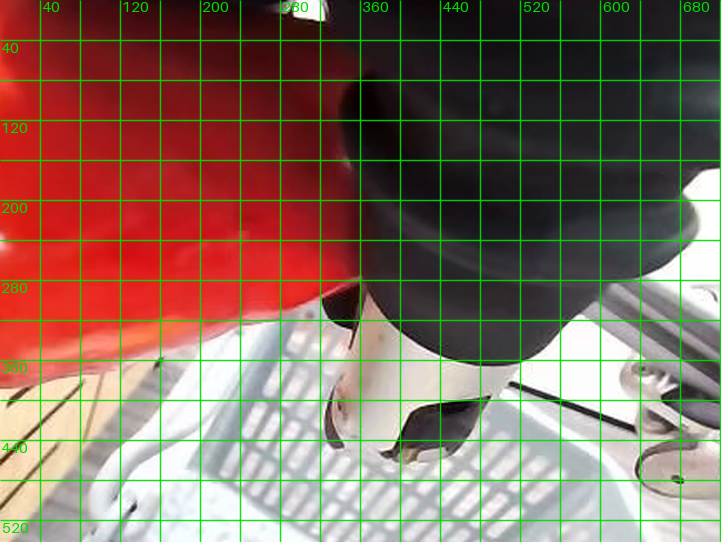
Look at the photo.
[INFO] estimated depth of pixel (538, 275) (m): 0.064
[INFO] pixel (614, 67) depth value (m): 0.053
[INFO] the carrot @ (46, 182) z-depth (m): 0.064
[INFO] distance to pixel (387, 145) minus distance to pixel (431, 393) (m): -0.023
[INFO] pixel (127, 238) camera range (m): 0.069
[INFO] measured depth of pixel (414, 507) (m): 0.400
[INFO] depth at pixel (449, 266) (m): 0.069
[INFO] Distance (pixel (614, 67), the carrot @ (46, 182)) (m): 0.064
